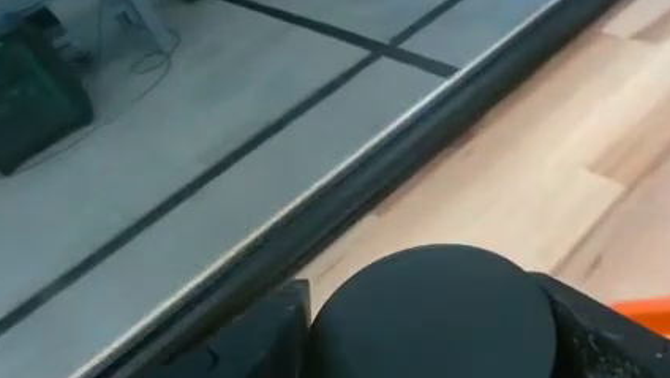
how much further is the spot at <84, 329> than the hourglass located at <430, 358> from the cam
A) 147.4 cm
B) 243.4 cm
A) 147.4 cm

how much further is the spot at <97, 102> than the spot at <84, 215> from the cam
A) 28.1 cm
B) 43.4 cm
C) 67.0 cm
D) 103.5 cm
C) 67.0 cm

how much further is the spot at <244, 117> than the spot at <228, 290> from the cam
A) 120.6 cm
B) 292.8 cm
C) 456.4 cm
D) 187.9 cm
D) 187.9 cm

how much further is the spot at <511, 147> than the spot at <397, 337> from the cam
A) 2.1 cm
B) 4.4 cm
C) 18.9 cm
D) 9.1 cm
C) 18.9 cm

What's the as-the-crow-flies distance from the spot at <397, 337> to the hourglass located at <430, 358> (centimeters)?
0.7 cm

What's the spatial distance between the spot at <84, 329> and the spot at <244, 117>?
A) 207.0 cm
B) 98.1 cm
B) 98.1 cm

